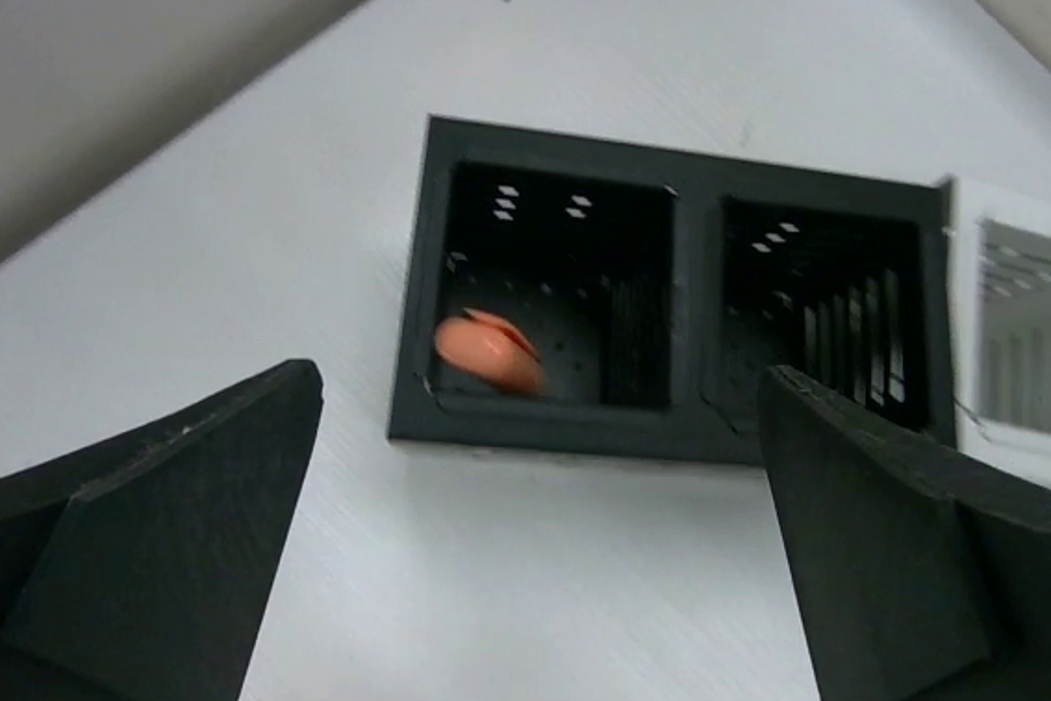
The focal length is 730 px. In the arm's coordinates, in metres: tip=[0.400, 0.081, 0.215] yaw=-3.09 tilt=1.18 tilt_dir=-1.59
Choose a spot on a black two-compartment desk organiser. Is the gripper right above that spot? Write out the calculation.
Black two-compartment desk organiser: pixel (699, 321)
Where the gripper would land: (501, 420)
Error right in the image ≈ 0.064 m
Error up in the image ≈ 0.034 m
Image right, in the arm's axes = (cos(yaw), sin(yaw)) = (cos(-3.09), sin(-3.09)) = (-0.999, -0.052)
Image up, in the arm's axes = (-sin(yaw), cos(yaw)) = (0.052, -0.999)
Move = error right × image right + error up × image up = 0.064 × (-0.999, -0.052) + 0.034 × (0.052, -0.999) = (-0.062, -0.037) m
Target = tip + move = (0.400, 0.081) + (-0.062, -0.037) = (0.338, 0.044) m
Distance to move = √((-0.062)² + (-0.037)²) = 0.072 m
Lined up (within 0.02 m)? 0.072 ≥ 0.02, so no
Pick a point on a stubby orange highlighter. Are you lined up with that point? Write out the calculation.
Stubby orange highlighter: pixel (486, 353)
Where the gripper would land: (501, 420)
Error right in the image ≈ -0.005 m
Error up in the image ≈ 0.019 m
Image right, in the arm's axes = (cos(yaw), sin(yaw)) = (cos(-3.09), sin(-3.09)) = (-0.999, -0.052)
Image up, in the arm's axes = (-sin(yaw), cos(yaw)) = (0.052, -0.999)
Move = error right × image right + error up × image up = -0.005 × (-0.999, -0.052) + 0.019 × (0.052, -0.999) = (0.006, -0.019) m
Target = tip + move = (0.400, 0.081) + (0.006, -0.019) = (0.406, 0.062) m
Distance to move = √(0.006² + (-0.019)²) = 0.01992 m
Lined up (within 0.02 m)? 0.01992 < 0.02, so yes
